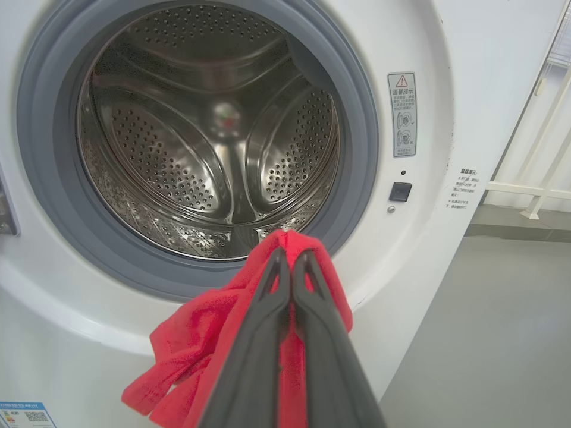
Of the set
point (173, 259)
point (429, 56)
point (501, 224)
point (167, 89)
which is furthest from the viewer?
point (501, 224)

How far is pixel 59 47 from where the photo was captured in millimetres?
205

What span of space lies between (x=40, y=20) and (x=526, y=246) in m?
1.596

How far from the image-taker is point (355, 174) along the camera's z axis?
0.984 ft

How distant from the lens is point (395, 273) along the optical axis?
0.352 meters

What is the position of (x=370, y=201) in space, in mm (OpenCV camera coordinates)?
(96, -13, 323)

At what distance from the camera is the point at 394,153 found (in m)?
0.297

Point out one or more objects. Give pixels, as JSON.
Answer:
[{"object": "red clothes", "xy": [189, 345]}]

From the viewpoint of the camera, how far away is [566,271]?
105.4 cm

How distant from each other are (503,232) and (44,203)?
1.587m

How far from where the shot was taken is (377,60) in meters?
0.249

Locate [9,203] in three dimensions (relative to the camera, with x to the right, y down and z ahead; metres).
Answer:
(-0.247, -0.009, 0.252)

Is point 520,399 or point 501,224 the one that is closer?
point 520,399

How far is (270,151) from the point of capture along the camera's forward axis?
0.631m

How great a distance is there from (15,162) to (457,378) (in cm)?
81.6

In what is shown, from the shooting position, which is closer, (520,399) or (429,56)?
(429,56)

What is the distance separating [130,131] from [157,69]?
134 millimetres

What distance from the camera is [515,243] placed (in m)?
1.215
